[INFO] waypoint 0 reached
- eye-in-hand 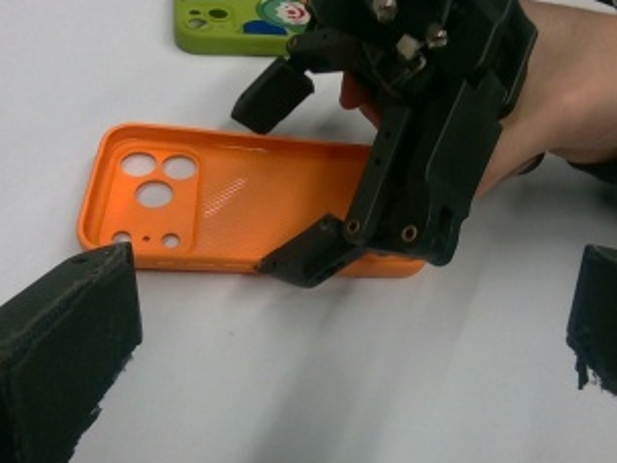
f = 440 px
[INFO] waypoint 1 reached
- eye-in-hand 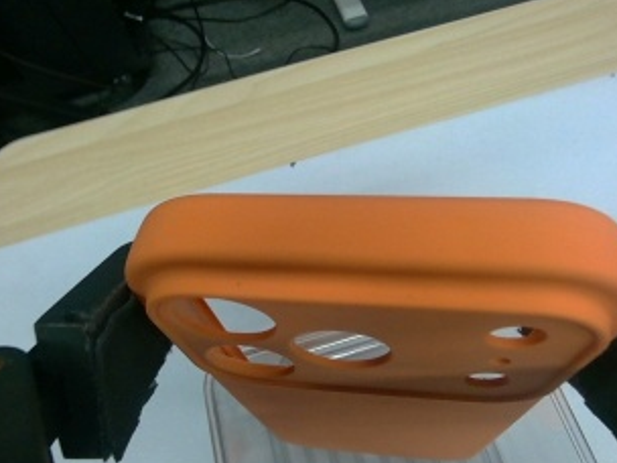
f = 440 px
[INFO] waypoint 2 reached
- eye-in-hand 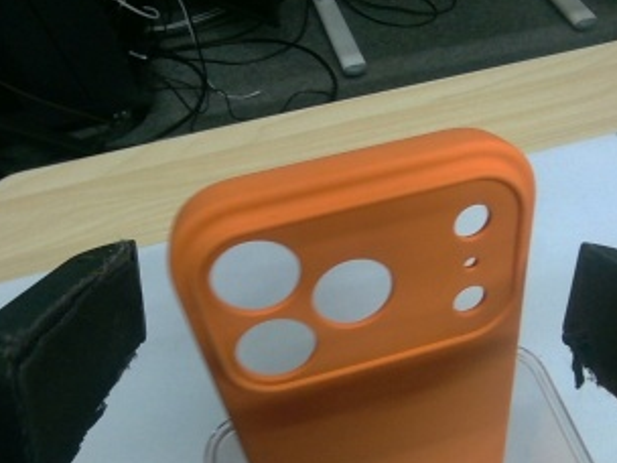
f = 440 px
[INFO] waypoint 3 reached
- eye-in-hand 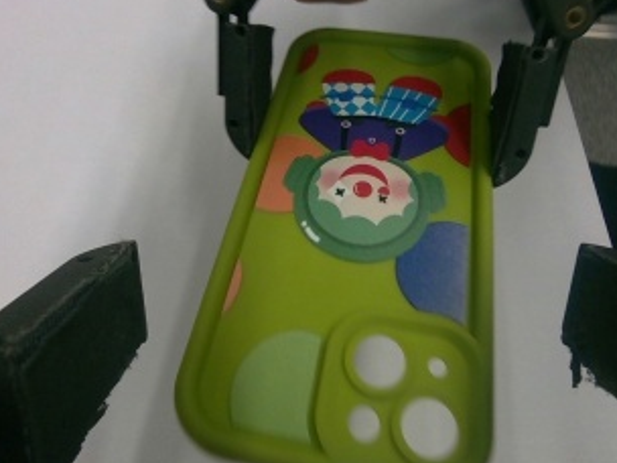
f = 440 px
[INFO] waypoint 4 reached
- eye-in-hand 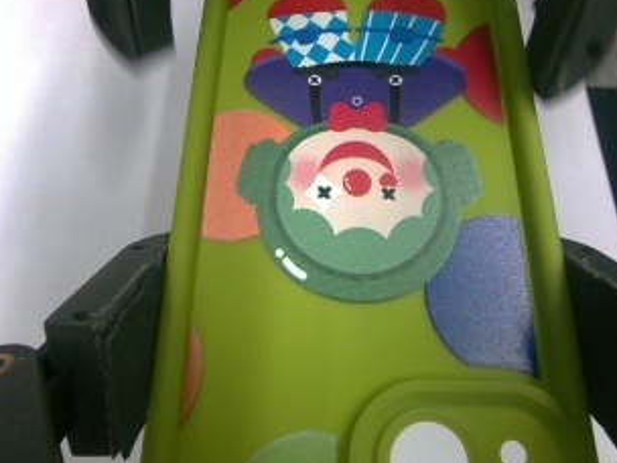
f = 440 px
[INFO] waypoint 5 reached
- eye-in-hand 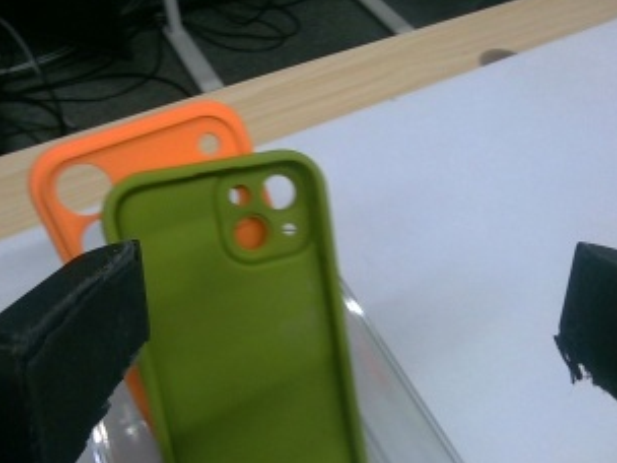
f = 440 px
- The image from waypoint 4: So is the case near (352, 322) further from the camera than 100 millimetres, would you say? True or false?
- False
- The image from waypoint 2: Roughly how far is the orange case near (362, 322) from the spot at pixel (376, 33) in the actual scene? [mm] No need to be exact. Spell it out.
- One thousand four hundred seventy-eight millimetres
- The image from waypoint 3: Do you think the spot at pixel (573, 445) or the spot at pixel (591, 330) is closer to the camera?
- The spot at pixel (591, 330)
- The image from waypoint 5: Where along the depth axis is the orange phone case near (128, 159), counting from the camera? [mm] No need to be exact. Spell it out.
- One hundred fifty-four millimetres
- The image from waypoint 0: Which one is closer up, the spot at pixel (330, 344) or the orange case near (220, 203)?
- The spot at pixel (330, 344)
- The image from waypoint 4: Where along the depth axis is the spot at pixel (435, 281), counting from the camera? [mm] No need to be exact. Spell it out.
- Sixty-seven millimetres
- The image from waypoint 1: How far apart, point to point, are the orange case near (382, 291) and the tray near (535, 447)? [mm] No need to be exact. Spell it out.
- One hundred seventy millimetres
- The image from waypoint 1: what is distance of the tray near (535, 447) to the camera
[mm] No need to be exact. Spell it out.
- One hundred eighty millimetres
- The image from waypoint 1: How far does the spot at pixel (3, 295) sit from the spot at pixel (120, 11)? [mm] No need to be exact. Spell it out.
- One thousand one hundred twenty-four millimetres
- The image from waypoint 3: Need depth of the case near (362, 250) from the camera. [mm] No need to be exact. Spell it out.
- One hundred two millimetres
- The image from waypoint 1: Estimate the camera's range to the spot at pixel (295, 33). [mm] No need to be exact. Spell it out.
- One thousand two hundred eighty-two millimetres
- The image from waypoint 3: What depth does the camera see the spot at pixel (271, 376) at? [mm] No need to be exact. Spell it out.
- Ninety millimetres
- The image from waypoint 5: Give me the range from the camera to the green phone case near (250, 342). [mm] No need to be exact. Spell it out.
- One hundred sixty-eight millimetres
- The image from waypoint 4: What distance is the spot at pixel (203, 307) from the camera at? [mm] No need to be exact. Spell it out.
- Sixty-eight millimetres
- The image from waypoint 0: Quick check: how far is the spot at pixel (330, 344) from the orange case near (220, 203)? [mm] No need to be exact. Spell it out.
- Eighty-two millimetres
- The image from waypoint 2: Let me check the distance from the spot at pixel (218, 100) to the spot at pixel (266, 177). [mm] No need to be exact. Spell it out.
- One thousand two hundred eighty-eight millimetres
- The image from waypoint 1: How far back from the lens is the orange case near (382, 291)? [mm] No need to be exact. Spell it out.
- Fifty-seven millimetres
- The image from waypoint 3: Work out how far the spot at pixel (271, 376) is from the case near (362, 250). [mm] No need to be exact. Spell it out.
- Thirty-five millimetres
